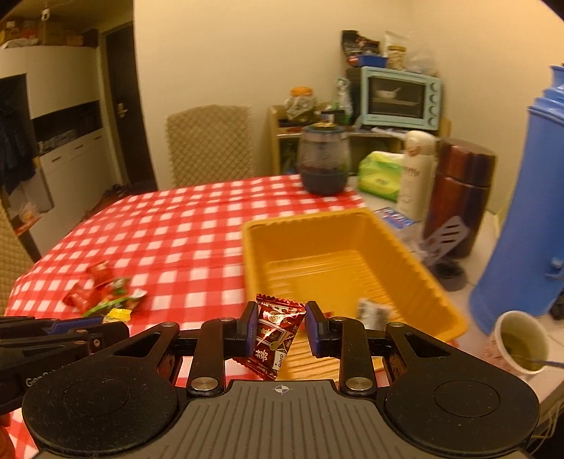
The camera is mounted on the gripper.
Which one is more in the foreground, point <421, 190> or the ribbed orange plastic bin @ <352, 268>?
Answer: Looks like the ribbed orange plastic bin @ <352, 268>.
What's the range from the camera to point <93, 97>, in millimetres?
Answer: 2100 mm from the camera.
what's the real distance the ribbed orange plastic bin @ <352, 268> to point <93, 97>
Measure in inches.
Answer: About 130.9 in.
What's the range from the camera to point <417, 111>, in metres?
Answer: Somewhere near 1.093 m.
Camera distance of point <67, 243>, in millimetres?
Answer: Around 516 mm.
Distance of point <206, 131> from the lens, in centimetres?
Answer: I'd estimate 116.1 cm.
